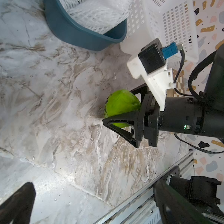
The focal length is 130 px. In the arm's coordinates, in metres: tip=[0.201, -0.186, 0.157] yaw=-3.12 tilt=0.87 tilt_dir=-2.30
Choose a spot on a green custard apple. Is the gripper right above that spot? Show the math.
Green custard apple: pixel (122, 104)
Where the gripper would land: (40, 158)
Gap right in the image ~ 0.124 m
Gap up in the image ~ 0.088 m
Image right, in the arm's axes = (cos(yaw), sin(yaw)) = (cos(-3.12), sin(-3.12)) = (-1.000, -0.022)
Image up, in the arm's axes = (-sin(yaw), cos(yaw)) = (0.022, -1.000)
Move = gap right * image right + gap up * image up = 0.124 * (-1.000, -0.022) + 0.088 * (0.022, -1.000) = (-0.122, -0.091) m
New position = tip + move = (0.201, -0.186) + (-0.122, -0.091) = (0.079, -0.277) m
Length of the move = sqrt((-0.122)**2 + (-0.091)**2) = 0.152 m
Lined up (within 0.02 m)? 0.152 >= 0.02, so no
